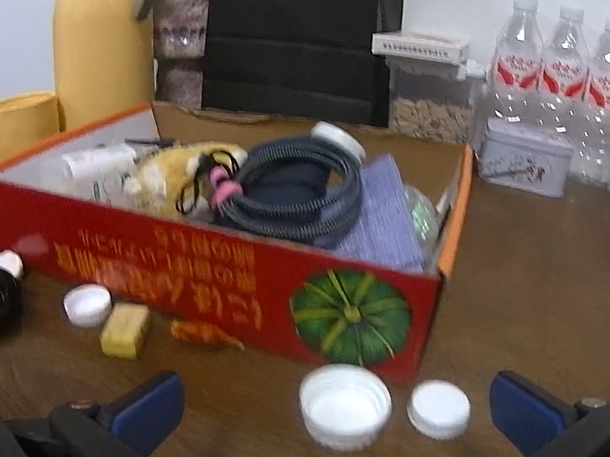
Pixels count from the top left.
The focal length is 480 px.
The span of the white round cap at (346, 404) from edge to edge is 0.040 m.
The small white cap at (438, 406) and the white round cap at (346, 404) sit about 0.046 m from each other.
